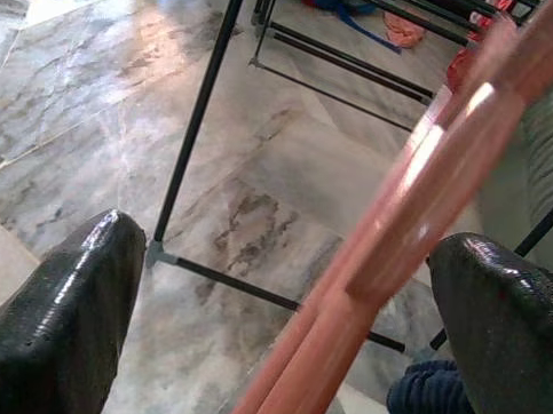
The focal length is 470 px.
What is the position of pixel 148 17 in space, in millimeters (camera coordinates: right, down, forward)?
(-336, -495, 1207)

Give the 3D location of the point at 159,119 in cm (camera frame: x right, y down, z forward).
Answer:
(-26.2, -19.6, 103.2)

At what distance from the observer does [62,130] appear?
3.057ft

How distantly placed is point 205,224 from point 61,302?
870 millimetres

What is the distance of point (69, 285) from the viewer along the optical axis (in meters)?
0.067

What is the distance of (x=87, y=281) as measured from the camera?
69 mm

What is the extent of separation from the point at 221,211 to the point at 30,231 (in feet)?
1.184

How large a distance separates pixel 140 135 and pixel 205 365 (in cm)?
50.5

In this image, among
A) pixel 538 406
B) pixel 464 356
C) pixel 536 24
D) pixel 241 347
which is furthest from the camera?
pixel 241 347

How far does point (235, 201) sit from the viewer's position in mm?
978

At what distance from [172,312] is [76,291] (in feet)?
2.530

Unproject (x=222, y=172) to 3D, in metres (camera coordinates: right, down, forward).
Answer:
(-0.119, -0.075, 1.011)

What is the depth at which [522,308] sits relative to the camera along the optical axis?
0.075 meters

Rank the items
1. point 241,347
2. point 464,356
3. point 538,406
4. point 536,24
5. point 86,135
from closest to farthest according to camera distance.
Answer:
point 538,406, point 464,356, point 536,24, point 241,347, point 86,135

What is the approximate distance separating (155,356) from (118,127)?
497 mm

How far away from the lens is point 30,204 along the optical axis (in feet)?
2.704

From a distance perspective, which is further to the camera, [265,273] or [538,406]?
[265,273]

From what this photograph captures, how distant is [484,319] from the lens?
0.276 feet

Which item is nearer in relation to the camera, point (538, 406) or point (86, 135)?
point (538, 406)

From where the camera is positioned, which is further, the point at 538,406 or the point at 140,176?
the point at 140,176

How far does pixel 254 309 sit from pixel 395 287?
76.0 cm

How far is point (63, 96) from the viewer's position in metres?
0.981

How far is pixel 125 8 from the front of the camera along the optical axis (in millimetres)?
1197
